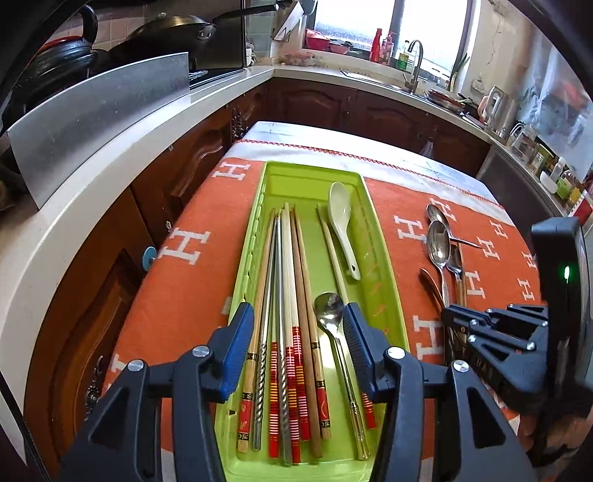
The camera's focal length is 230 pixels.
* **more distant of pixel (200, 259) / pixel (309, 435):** Pixel (200, 259).
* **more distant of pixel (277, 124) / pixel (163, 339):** Pixel (277, 124).
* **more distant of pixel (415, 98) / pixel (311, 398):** Pixel (415, 98).
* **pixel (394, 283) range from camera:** 16.0 cm.
